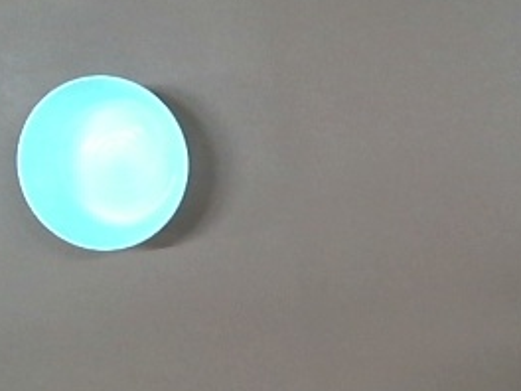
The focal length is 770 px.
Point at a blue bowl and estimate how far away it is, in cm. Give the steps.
Pixel: (105, 162)
Edges: (40, 101), (165, 225)
Size in the image = sqrt((165 - 40)**2 + (225 - 101)**2) = 176 px
Physical size ~ 12.2 cm
Depth = focal length * physical size / size in the image = 770 * 12.2 / 176 = 53.4 cm
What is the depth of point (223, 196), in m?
0.569
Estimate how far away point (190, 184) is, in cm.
56.9
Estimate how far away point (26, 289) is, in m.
0.585
